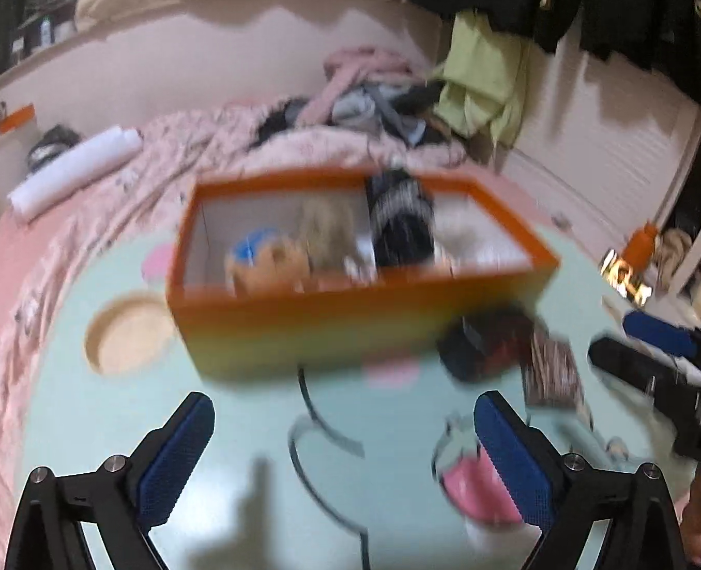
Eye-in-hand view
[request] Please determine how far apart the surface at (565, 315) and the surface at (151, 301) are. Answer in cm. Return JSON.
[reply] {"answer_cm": 35.3}
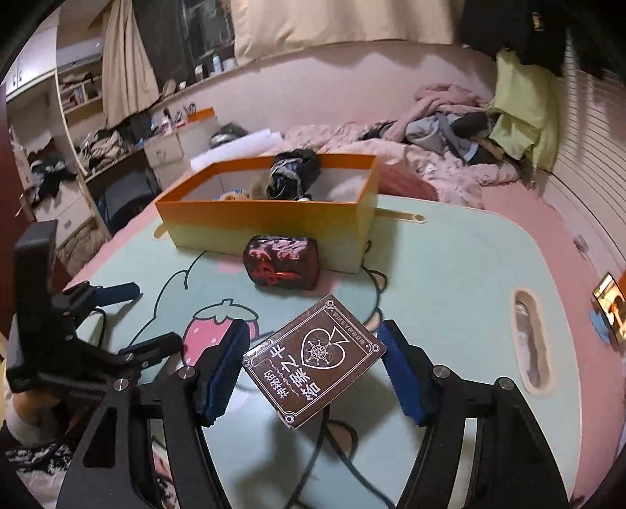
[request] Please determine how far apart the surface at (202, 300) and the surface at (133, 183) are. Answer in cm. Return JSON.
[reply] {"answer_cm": 189.1}
